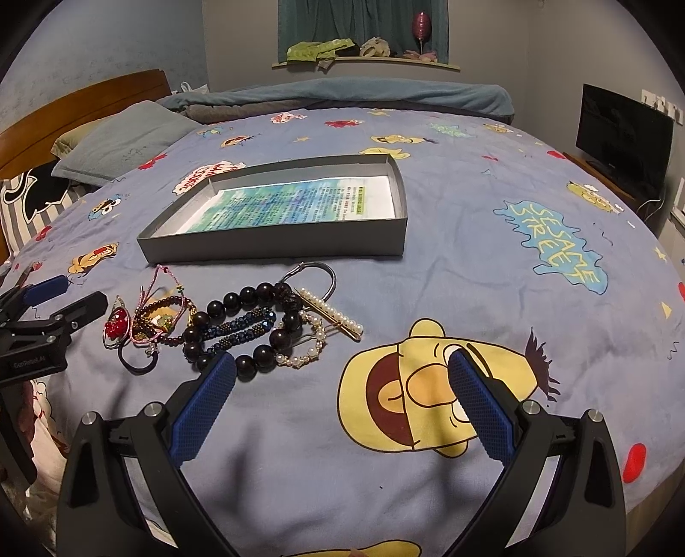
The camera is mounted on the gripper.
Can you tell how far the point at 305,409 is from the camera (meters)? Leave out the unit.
0.140
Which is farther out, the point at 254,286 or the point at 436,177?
point at 436,177
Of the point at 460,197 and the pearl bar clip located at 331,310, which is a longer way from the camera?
point at 460,197
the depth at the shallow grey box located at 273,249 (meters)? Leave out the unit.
0.225
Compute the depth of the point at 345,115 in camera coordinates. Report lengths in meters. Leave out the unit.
0.847
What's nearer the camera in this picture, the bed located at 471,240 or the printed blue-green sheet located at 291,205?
bed
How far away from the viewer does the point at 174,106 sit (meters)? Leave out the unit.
1.000
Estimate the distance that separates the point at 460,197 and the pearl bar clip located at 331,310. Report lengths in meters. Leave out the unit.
0.239
